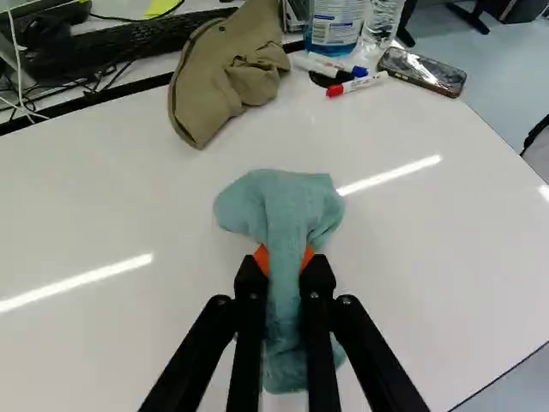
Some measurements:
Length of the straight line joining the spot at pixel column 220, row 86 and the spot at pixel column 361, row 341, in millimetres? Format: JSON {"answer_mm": 386}
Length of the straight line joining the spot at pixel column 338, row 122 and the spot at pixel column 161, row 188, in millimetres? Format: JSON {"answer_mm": 302}
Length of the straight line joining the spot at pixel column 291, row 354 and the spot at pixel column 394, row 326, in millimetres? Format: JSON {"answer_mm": 170}
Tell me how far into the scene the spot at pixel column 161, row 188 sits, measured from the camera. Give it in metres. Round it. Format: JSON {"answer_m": 0.30}
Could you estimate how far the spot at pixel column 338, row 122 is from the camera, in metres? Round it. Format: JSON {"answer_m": 0.35}
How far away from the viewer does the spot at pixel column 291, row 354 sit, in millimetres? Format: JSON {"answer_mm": 112}
